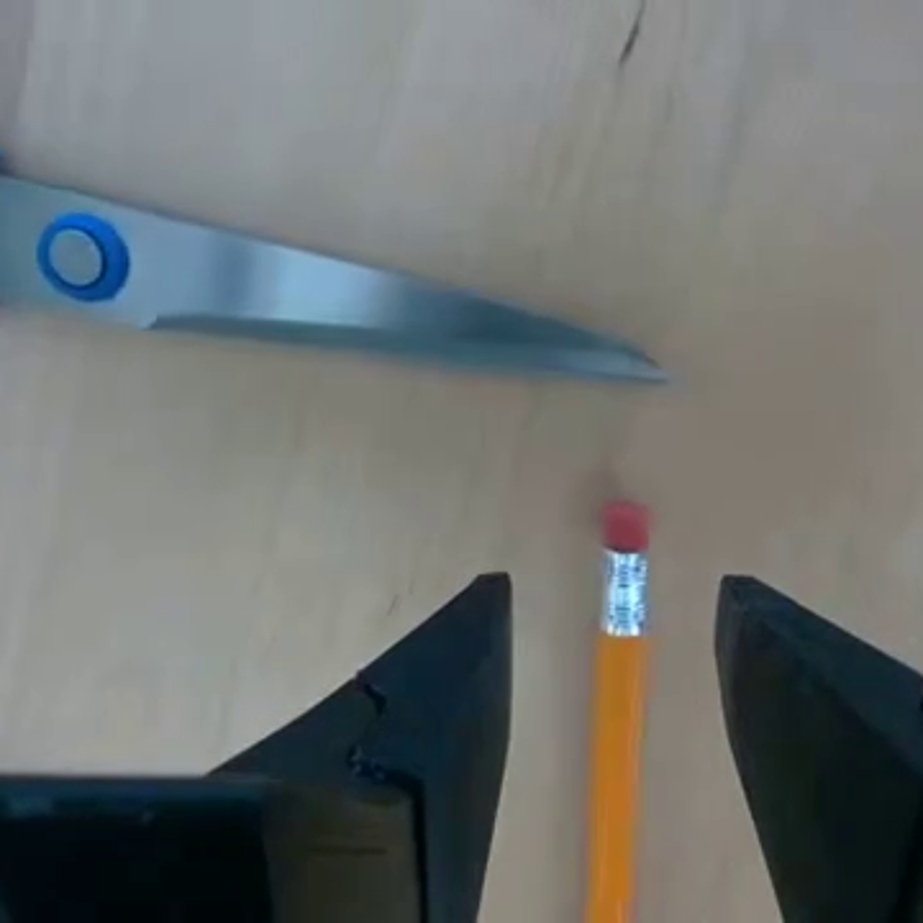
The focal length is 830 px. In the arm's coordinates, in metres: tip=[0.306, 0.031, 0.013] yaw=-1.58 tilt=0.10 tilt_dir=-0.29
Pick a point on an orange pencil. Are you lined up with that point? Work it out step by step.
Orange pencil: pixel (614, 731)
Where the gripper would land: (599, 567)
Error right in the image ~ 0.003 m
Error up in the image ~ -0.029 m
Image right, in the arm's axes = (cos(yaw), sin(yaw)) = (cos(-1.58), sin(-1.58)) = (-0.009, -1.000)
Image up, in the arm's axes = (-sin(yaw), cos(yaw)) = (1.000, -0.009)
Move = error right * image right + error up * image up = 0.003 * (-0.009, -1.000) + (-0.029) * (1.000, -0.009) = (-0.029, -0.003) m
Goal = tip + move = (0.306, 0.031) + (-0.029, -0.003) = (0.277, 0.028) m
Length of the move = sqrt((-0.029)**2 + (-0.003)**2) = 0.029 m
Lined up (within 0.02 m)? 0.029 >= 0.02, so no
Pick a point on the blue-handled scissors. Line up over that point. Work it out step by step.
Blue-handled scissors: pixel (221, 257)
Where the gripper would land: (599, 567)
Error right in the image ~ -0.051 m
Error up in the image ~ 0.046 m
Image right, in the arm's axes = (cos(yaw), sin(yaw)) = (cos(-1.58), sin(-1.58)) = (-0.009, -1.000)
Image up, in the arm's axes = (-sin(yaw), cos(yaw)) = (1.000, -0.009)
Move = error right * image right + error up * image up = -0.051 * (-0.009, -1.000) + 0.046 * (1.000, -0.009) = (0.046, 0.051) m
Goal = tip + move = (0.306, 0.031) + (0.046, 0.051) = (0.352, 0.082) m
Length of the move = sqrt(0.046**2 + 0.051**2) = 0.069 m
Lined up already (within 0.02 m)? 0.069 >= 0.02, so no
